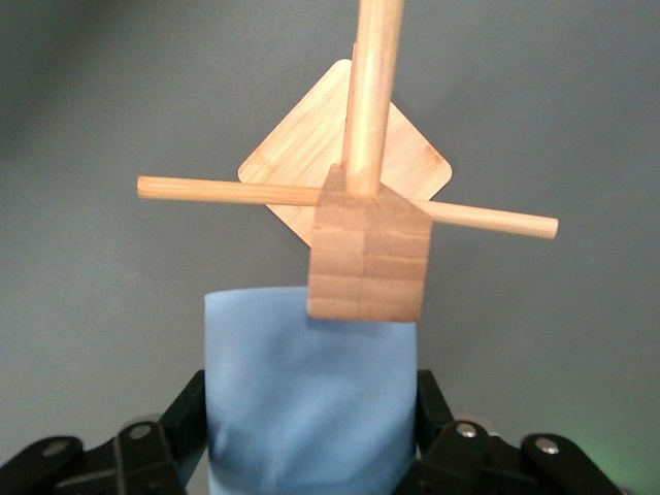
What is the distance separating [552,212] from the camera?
0.427 m

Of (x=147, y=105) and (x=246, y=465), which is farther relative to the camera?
(x=147, y=105)

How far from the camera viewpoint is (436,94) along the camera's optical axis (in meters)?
0.401

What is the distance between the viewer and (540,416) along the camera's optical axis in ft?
1.593

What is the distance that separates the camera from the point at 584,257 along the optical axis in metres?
0.438

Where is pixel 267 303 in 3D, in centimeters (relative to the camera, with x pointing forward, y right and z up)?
(11.1, -1.8, -1.5)

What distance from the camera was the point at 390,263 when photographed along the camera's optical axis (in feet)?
0.283

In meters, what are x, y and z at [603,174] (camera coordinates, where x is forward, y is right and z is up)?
(0.418, 0.286, 0.079)

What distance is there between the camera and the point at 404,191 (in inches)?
16.25

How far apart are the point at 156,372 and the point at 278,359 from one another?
43.0 cm

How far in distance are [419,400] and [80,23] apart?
18.22 inches

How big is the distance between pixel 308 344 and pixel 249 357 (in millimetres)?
17

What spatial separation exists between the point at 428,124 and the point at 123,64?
1.026 ft

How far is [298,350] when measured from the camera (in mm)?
109

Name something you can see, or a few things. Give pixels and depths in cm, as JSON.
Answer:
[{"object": "cup", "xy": [310, 402], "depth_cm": 10.8}, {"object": "cross pegs", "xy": [232, 192], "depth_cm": 18.5}]

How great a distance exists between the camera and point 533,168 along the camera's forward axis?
1.367 ft

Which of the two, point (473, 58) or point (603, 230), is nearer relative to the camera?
point (473, 58)

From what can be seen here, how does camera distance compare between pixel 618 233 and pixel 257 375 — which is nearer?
pixel 257 375
